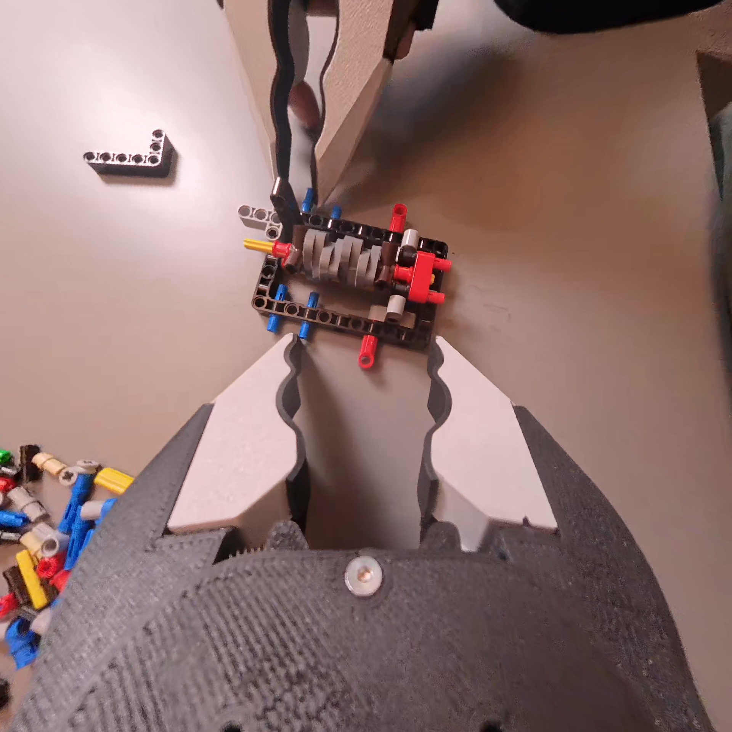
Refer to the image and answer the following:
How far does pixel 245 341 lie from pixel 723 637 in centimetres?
25.6

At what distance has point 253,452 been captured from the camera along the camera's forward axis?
76mm

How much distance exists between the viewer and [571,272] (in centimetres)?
17.0

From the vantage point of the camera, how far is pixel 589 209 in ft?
0.585

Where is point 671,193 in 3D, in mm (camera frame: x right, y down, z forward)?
(182, -103, 183)

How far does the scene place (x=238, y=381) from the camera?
10.0cm

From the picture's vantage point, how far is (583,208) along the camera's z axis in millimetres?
178

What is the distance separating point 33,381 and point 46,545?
0.239ft

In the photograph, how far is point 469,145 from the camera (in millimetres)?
183

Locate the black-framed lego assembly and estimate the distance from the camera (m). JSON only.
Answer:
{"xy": [350, 277], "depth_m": 0.142}

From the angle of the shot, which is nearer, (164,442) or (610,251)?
(164,442)

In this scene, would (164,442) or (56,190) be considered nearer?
(164,442)

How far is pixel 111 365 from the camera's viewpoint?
0.147 meters

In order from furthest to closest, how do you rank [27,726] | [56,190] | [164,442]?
[56,190] → [164,442] → [27,726]

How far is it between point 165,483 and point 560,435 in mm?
164

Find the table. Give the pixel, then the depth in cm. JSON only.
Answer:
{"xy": [119, 277], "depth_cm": 15.6}

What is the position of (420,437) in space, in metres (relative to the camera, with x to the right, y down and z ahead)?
(0.026, 0.035, 0.148)

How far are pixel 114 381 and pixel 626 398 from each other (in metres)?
0.253

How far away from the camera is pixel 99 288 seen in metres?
0.154
